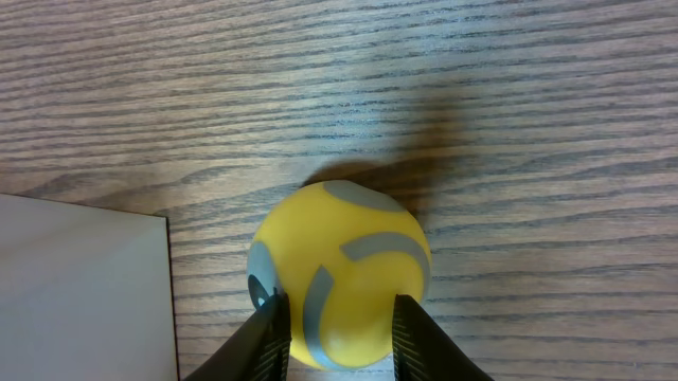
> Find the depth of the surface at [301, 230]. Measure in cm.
Maybe 9.9 centimeters.
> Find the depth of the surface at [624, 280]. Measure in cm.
Maybe 12.3 centimeters.
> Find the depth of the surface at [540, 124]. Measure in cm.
Maybe 11.6 centimeters.
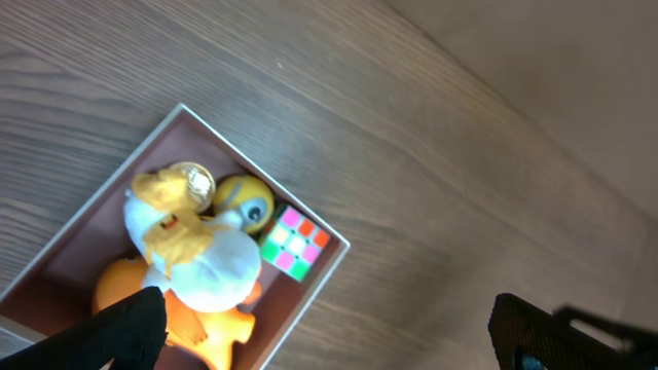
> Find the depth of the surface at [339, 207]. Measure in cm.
Maybe 41.2 centimeters.
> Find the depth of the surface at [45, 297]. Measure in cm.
Maybe 27.1 centimeters.
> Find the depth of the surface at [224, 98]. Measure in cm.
Maybe 35.0 centimeters.
